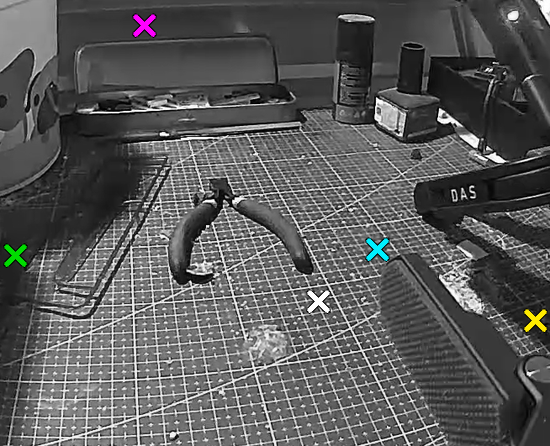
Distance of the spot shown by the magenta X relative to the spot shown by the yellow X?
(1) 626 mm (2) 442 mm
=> 2
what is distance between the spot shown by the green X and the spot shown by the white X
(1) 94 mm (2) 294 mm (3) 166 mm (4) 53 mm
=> 3
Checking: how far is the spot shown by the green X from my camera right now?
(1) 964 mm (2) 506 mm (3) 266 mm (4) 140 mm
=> 3
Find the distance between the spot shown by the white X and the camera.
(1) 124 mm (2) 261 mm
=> 2
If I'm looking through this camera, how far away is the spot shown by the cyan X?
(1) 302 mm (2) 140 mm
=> 1
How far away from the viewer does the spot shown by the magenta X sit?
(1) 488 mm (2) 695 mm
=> 1
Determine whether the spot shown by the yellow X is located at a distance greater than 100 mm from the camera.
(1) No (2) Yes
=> 2
